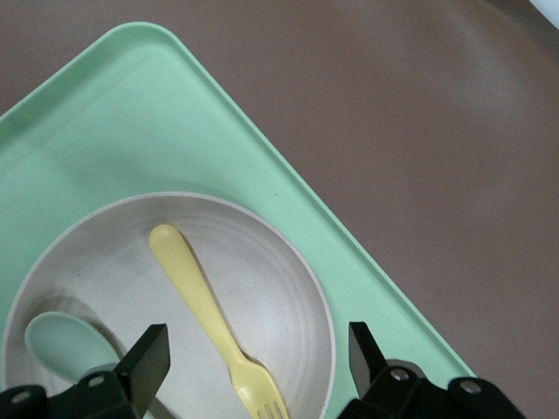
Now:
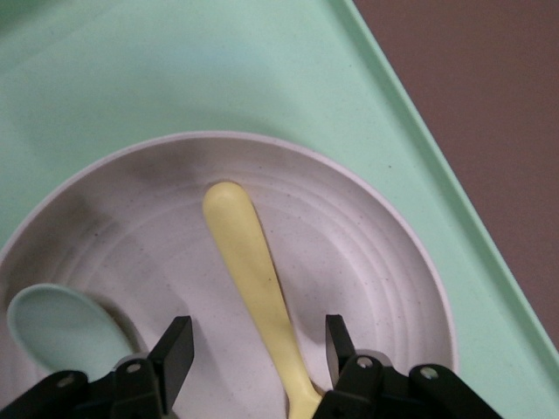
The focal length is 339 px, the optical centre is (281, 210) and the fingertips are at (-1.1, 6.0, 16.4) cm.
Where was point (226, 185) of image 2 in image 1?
[163, 226]
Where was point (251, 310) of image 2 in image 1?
[193, 309]
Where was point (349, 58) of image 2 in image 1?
[235, 127]
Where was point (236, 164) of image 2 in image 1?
[167, 211]
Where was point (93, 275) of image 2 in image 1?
[80, 303]
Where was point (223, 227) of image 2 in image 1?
[165, 255]
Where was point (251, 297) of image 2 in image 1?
[192, 300]
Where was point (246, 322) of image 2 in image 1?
[191, 319]
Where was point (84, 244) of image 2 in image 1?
[72, 283]
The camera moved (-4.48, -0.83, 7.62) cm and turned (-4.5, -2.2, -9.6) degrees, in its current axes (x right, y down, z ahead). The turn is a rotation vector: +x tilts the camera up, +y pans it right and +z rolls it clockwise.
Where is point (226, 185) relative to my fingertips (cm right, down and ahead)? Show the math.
Same point in image 1: (163, 226)
Lens distortion: small
Corrected for the turn = (163, 226) rotated by (4.5, 2.2, 9.6) degrees = (178, 181)
Disparity in x = 178 - 226 = -48 px
Pixels from centre = 178 - 281 = -103 px
Depth = (focal length · move right - pixels from centre · move ahead) / disparity = (339 · (-4.48) - (-103) · 7.62) / (-48) = (-1518.72 - (-784.86)) / (-48) = -733.86 / (-48) = 15.3 cm
Right of the camera = (x - centre x) · depth / focal length = (226 - 281) · 15.3 / 339 = -2.5 cm
Down from the camera = (y - centre y) · depth / focal length = (185 - 210) · 15.3 / 339 = -1.1 cm
From the fingertips = (right, down, depth) - fingertips = (-2.5, -1.1, 15.3) - (-1.1, 6.0, 16.4) = (-1.4, -7.1, -1.1) cm
Is that point where the fingertips would close? no
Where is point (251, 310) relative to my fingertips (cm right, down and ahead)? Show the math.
Same point in image 1: (193, 309)
Lens distortion: small
Corrected for the turn = (193, 309) rotated by (4.5, 2.2, 9.6) degrees = (196, 266)
Disparity in x = 196 - 251 = -55 px
Pixels from centre = 196 - 281 = -85 px
Depth = (focal length · move right - pixels from centre · move ahead) / disparity = (339 · (-4.48) - (-85) · 7.62) / (-55) = (-1518.72 - (-647.7)) / (-55) = -871.02 / (-55) = 15.8 cm
Right of the camera = (x - centre x) · depth / focal length = (251 - 281) · 15.8 / 339 = -1.4 cm
Down from the camera = (y - centre y) · depth / focal length = (310 - 210) · 15.8 / 339 = 4.7 cm
From the fingertips = (right, down, depth) - fingertips = (-1.4, 4.7, 15.8) - (-1.1, 6.0, 16.4) = (-0.3, -1.3, -0.6) cm
Is that point where the fingertips would close? maybe
